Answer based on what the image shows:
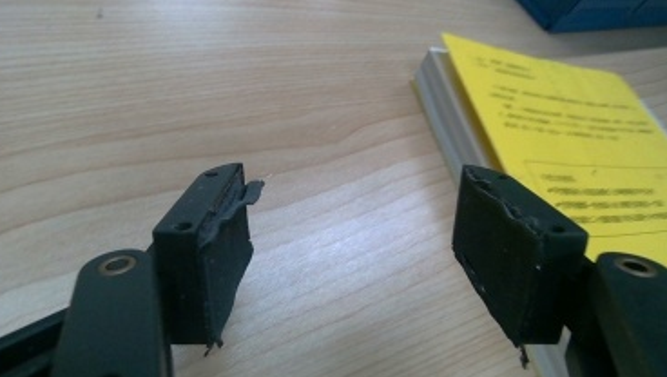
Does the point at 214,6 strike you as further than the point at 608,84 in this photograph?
No

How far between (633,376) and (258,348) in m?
0.090

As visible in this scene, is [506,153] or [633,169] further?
[633,169]

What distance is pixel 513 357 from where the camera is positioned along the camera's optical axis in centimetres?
13.6

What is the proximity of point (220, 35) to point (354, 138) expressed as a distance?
0.080 m

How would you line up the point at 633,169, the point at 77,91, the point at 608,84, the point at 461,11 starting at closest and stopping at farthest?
the point at 77,91 → the point at 633,169 → the point at 608,84 → the point at 461,11

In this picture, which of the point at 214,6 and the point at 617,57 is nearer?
the point at 214,6

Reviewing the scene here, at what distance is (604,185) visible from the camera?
172 millimetres

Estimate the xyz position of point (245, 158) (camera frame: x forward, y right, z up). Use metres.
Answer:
(0.149, -0.033, 0.011)

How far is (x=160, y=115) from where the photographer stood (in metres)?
0.149

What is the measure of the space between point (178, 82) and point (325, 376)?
125 mm

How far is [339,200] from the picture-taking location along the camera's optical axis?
0.151m

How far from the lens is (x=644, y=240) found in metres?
0.161

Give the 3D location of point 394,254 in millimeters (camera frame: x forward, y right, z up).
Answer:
(144, 22, -24)

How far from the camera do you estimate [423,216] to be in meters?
0.158

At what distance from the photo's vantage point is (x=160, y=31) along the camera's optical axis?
0.569 ft

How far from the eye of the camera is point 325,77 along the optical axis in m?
0.187

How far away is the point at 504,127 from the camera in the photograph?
6.47 inches

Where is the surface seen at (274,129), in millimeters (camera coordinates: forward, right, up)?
(161, -24, 24)

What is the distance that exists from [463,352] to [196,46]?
0.537ft

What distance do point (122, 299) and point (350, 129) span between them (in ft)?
0.417

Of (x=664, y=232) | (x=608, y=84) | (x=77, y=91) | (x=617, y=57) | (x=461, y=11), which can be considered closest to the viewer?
(x=77, y=91)

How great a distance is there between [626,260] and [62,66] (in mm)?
184
